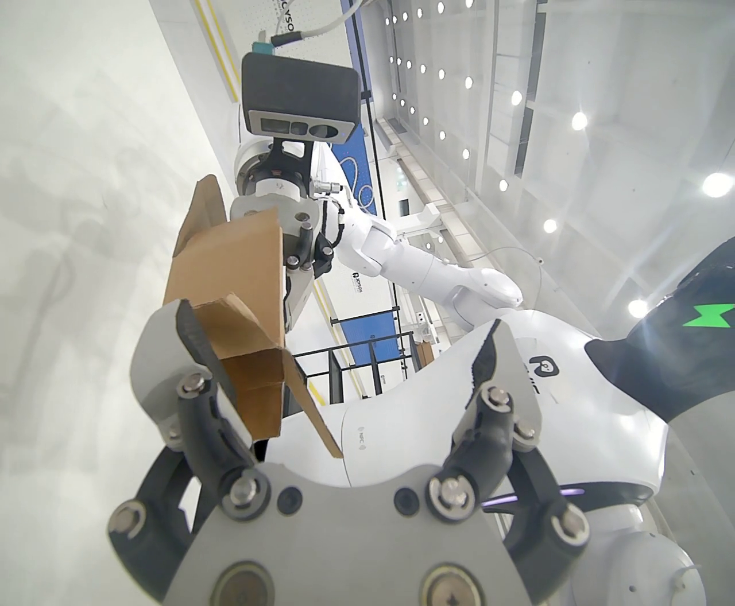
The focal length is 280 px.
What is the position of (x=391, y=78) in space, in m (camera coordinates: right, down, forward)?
(0.902, -5.149, 5.943)

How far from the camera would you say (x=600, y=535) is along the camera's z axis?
28.7 centimetres

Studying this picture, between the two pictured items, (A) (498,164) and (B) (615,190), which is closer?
(B) (615,190)

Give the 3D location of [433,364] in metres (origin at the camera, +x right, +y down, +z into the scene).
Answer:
(0.149, 0.102, 0.495)

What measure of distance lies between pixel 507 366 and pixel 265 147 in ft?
0.850

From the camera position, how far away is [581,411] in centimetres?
31.7

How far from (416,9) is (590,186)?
486.4 cm

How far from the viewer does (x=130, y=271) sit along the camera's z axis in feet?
0.995

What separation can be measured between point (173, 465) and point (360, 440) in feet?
1.429

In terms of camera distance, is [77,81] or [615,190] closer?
[77,81]

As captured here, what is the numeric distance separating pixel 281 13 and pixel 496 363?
3109 mm

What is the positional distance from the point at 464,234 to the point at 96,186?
609.5cm

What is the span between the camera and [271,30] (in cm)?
210.2

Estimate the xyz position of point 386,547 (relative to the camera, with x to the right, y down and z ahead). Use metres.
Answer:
(0.007, 0.047, 0.051)

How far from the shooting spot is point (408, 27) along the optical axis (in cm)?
517.1

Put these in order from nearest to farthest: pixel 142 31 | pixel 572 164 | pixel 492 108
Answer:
pixel 142 31, pixel 572 164, pixel 492 108

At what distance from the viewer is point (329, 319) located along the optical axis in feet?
13.296

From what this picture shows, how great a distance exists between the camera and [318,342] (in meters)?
3.472

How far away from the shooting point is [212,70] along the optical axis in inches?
80.48

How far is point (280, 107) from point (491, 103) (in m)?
5.563

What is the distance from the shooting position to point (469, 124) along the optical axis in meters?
4.823

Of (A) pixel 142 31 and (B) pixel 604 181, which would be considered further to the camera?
(B) pixel 604 181

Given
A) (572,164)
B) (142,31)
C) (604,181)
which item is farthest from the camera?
(572,164)
